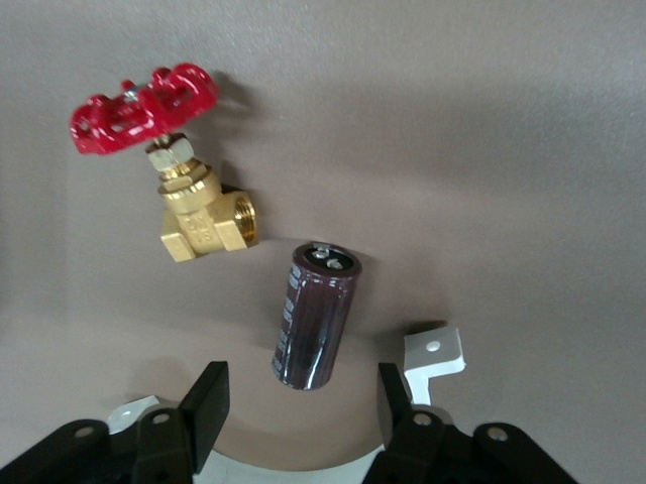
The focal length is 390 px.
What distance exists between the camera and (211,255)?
18.7 cm

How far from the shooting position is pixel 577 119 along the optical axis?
145 millimetres

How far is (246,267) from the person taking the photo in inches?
7.37

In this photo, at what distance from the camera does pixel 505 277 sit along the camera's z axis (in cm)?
17.3

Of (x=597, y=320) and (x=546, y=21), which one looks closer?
(x=546, y=21)

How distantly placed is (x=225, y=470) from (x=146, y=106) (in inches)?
8.43

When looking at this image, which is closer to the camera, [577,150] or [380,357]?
[577,150]

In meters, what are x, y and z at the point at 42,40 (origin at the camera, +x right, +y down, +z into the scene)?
(-0.114, -0.083, 0.156)

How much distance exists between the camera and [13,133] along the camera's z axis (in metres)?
0.17

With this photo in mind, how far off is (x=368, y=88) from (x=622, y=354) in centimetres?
16.9

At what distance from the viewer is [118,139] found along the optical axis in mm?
119

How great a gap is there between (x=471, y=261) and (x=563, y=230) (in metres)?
0.04

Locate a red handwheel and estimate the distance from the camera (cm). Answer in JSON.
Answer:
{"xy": [177, 99], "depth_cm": 12.6}

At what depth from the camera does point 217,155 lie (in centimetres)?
16.6

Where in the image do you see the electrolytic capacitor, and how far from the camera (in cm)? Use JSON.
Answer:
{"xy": [316, 314], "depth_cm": 16.0}

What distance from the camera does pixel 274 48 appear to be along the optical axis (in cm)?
14.8

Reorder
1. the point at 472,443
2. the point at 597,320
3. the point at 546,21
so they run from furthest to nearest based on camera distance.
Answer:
the point at 597,320 → the point at 546,21 → the point at 472,443

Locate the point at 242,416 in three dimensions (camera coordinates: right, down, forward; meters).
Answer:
(-0.049, 0.099, 0.226)
